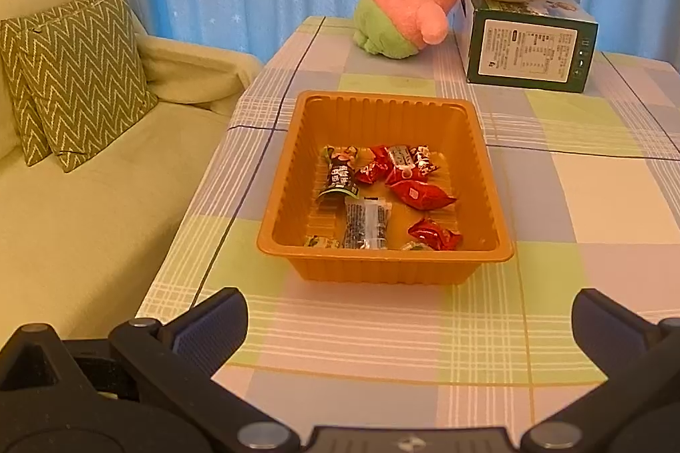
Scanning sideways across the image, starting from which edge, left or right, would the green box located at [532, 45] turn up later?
left
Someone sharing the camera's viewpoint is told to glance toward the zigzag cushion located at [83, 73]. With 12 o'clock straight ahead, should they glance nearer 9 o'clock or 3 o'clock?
9 o'clock
